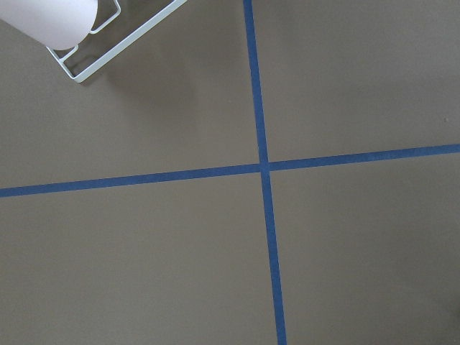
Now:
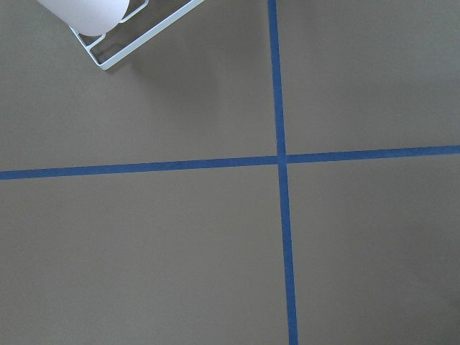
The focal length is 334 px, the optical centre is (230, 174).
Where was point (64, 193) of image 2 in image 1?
[43, 211]
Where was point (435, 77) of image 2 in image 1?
[417, 76]
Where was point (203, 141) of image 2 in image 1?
[184, 151]
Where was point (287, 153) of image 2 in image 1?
[270, 160]
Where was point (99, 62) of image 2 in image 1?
[73, 75]
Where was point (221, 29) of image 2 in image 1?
[197, 36]
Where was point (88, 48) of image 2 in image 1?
[60, 61]
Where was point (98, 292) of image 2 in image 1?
[83, 310]
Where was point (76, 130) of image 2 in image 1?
[53, 146]
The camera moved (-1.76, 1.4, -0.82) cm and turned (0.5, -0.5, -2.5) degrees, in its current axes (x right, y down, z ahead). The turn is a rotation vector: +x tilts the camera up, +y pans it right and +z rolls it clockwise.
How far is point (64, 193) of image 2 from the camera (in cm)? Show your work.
Match in image 1: (43, 211)
Lens distortion: small
Without the rotation = (43, 211) rotated by (-0.5, 0.5, 2.5) degrees = (45, 206)
Disparity in x = 45 - 64 = -19 px
Pixels from centre = 45 - 230 = -185 px
Depth = (focal length · move right - pixels from centre · move ahead) / disparity = (334 · (-1.76) - (-185) · (-0.82)) / (-19) = (-587.84 - 151.7) / (-19) = -739.54 / (-19) = 38.9 cm
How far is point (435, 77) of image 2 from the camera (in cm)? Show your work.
Match in image 1: (417, 76)
Lens distortion: small
Without the rotation = (417, 76) rotated by (-0.5, 0.5, 2.5) degrees = (424, 87)
Disparity in x = 424 - 435 = -11 px
Pixels from centre = 424 - 230 = 194 px
Depth = (focal length · move right - pixels from centre · move ahead) / disparity = (334 · (-1.76) - 194 · (-0.82)) / (-11) = (-587.84 - (-159.08)) / (-11) = -428.76 / (-11) = 39.0 cm
